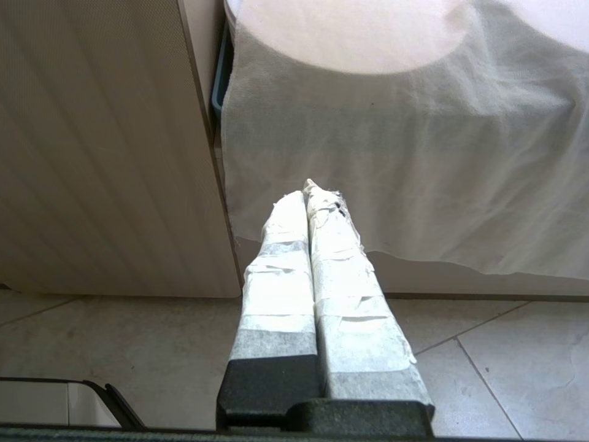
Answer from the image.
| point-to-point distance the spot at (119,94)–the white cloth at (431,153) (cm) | 28 |
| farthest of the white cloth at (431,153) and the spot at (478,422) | spot at (478,422) |
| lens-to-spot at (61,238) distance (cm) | 51 |
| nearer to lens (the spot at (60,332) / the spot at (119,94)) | spot at (119,94) |
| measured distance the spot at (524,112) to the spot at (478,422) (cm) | 51 |
